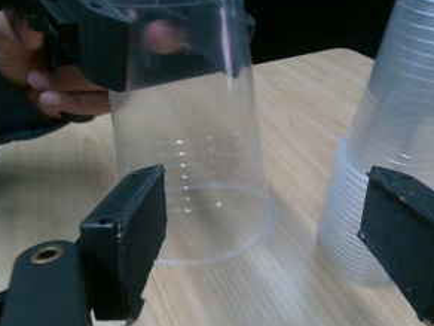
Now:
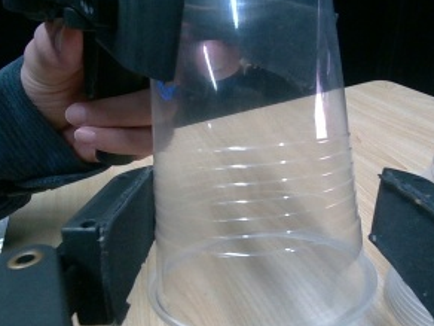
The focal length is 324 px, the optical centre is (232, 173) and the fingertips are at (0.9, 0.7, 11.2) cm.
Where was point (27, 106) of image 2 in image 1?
out of view
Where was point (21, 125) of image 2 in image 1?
out of view
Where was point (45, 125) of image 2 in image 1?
[6, 85]
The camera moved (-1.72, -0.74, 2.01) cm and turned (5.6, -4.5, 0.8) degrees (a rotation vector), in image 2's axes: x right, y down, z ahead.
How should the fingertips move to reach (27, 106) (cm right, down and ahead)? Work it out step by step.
Match in image 1: out of view, so can't triangulate
Depth ~ 18.8 cm
Right of the camera = (x - centre x) * depth / focal length = (27 - 232) * 18.8 / 324 = -11.9 cm
Down from the camera = (y - centre y) * depth / focal length = (106 - 173) * 18.8 / 324 = -3.9 cm
From the fingertips = (right, down, depth) - fingertips = (-11.9, -3.9, 18.8) - (0.9, 0.7, 11.2) = (-12.8, -4.6, 7.6) cm
If I closed now, would that point be between the fingertips? no
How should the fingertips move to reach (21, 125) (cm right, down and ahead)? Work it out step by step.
Match in image 1: out of view, so can't triangulate
Depth ~ 19.4 cm
Right of the camera ~ -12.8 cm
Down from the camera ~ -2.9 cm
From the fingertips = (right, down, depth) - fingertips = (-12.8, -2.9, 19.4) - (0.9, 0.7, 11.2) = (-13.7, -3.6, 8.2) cm
If I closed now, would that point be between the fingertips? no
